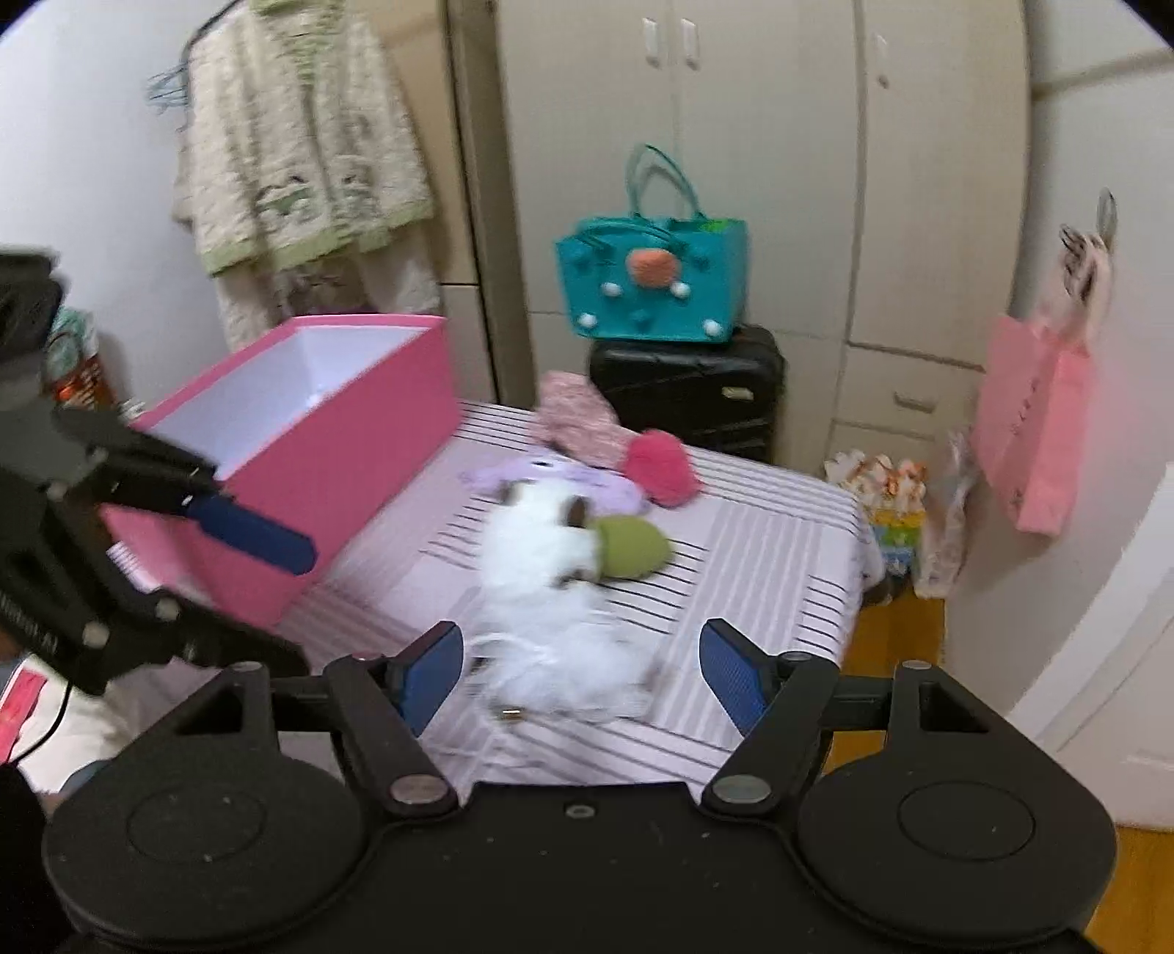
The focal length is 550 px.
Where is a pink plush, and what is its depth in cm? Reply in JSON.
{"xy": [658, 465], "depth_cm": 37.5}
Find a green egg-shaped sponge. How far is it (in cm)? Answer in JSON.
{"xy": [633, 548], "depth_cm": 31.9}
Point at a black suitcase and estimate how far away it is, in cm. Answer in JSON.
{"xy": [715, 395], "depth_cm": 90.3}
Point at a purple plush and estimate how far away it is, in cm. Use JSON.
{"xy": [613, 494], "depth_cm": 35.2}
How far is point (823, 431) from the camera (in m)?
1.10
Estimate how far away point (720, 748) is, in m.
0.24
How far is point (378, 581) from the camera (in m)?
0.34
